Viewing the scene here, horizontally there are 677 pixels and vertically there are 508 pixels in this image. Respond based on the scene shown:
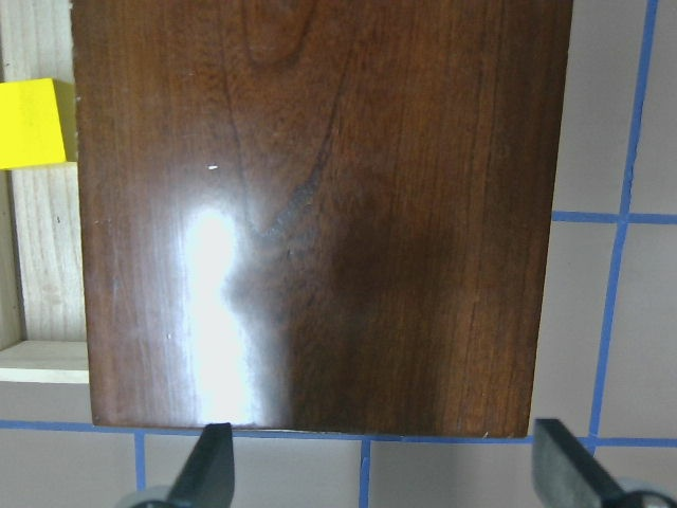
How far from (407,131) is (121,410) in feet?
0.752

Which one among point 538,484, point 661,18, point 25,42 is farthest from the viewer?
point 661,18

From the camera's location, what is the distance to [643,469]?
1.745 ft

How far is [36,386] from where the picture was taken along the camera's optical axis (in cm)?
51.6

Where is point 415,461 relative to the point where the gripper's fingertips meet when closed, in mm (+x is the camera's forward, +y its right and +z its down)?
(366, 67, 163)

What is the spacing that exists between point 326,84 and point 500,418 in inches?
8.41

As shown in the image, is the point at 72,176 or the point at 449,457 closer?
the point at 72,176

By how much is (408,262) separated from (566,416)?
36.0 cm

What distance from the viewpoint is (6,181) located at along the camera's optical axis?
353 millimetres

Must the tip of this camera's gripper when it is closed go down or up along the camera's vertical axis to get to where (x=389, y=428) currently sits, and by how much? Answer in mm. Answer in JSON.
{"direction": "down", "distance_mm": 44}

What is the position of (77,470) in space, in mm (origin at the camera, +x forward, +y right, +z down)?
(532, -287, 233)

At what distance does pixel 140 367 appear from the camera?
28.4 cm

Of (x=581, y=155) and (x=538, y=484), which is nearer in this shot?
(x=538, y=484)

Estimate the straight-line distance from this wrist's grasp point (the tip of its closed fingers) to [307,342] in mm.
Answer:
126

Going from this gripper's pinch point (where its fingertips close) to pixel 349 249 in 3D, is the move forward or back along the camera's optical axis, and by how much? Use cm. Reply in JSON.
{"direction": "forward", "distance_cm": 11.2}

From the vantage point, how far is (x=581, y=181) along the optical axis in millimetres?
478

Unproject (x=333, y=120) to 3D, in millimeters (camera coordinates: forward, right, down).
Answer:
(261, -4, -72)

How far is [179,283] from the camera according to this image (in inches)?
10.84

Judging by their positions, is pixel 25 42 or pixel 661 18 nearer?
pixel 25 42

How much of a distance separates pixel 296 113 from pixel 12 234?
248 mm

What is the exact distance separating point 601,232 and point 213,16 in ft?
1.354

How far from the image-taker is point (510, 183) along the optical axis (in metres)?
0.266

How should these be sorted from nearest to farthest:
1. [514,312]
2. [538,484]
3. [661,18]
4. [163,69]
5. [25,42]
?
[538,484]
[163,69]
[514,312]
[25,42]
[661,18]

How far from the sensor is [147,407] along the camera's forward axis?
28.8 centimetres

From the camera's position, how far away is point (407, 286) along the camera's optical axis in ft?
0.905

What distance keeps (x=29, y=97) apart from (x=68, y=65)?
5.6 centimetres

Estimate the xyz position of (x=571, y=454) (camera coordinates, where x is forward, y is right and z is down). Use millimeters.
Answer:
(122, 58, 50)
